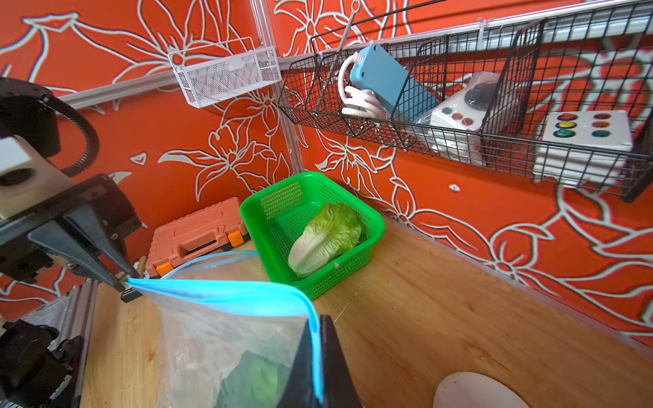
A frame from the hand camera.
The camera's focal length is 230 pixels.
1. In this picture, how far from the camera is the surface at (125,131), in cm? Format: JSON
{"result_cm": 64}
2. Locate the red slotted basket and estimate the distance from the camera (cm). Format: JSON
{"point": null, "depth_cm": null}
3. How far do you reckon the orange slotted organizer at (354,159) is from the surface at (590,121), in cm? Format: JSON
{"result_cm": null}
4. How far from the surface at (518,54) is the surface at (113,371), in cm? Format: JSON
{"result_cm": 81}
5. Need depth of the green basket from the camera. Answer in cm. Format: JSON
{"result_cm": 51}
